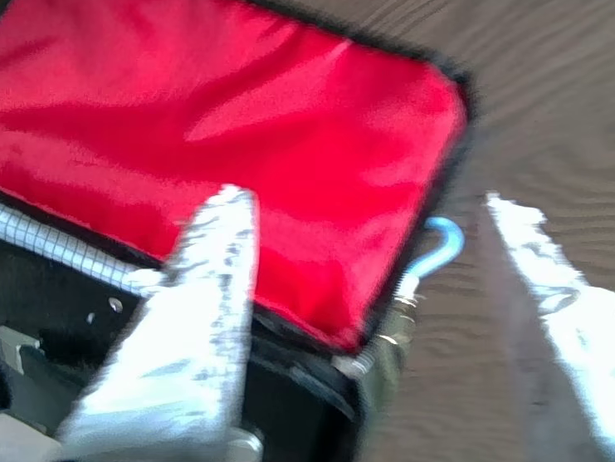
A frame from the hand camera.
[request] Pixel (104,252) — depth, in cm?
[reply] 27.5 cm
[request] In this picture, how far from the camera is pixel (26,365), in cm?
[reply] 33.8 cm
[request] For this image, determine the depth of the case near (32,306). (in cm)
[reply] 31.6 cm
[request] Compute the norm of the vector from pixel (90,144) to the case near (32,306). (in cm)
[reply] 10.3 cm
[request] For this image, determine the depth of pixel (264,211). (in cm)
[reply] 27.2 cm
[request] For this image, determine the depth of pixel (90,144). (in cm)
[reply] 30.0 cm
